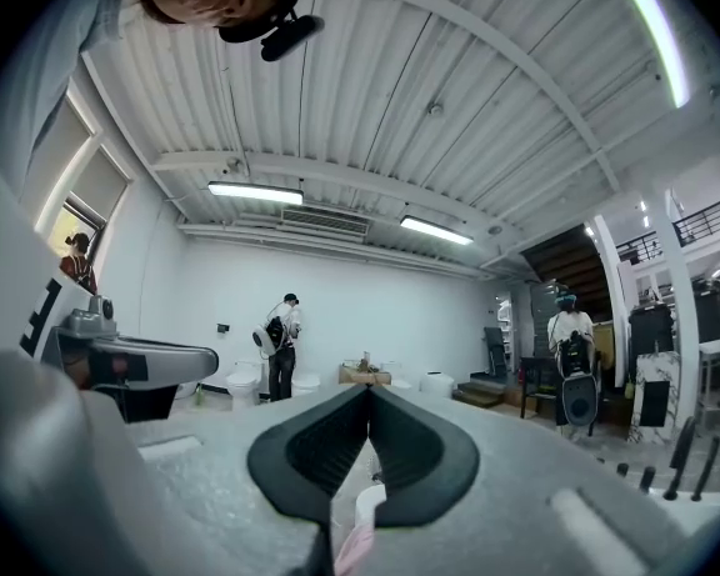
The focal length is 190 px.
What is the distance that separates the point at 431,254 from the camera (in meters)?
3.74

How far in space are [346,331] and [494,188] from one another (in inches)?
115.77

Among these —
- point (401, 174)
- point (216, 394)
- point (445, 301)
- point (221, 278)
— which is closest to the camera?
point (401, 174)

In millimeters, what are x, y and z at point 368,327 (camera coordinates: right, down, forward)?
(133, 674, 3130)

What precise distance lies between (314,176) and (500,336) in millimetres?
4630

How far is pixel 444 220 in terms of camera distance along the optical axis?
2.62m

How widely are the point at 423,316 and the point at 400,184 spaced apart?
235.1cm

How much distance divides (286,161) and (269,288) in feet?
6.34

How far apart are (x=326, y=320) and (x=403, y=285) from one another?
1.53m

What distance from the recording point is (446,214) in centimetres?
229.3

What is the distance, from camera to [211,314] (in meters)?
2.64

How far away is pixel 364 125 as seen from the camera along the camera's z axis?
141.7cm

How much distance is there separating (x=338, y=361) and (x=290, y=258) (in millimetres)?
1906

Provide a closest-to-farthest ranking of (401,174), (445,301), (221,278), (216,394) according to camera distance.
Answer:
1. (401,174)
2. (216,394)
3. (221,278)
4. (445,301)

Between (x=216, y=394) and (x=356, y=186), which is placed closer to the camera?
(x=356, y=186)

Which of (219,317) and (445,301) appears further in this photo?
(445,301)

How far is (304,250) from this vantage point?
3.16 metres

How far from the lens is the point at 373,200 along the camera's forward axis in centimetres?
241.1

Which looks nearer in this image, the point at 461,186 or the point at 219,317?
the point at 461,186

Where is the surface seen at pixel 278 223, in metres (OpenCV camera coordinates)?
(-1.286, -1.019, 2.781)

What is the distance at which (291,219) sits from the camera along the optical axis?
2.52 m

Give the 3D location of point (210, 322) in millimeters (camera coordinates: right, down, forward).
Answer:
(-2410, 547, 2598)

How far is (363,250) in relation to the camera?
9.857ft
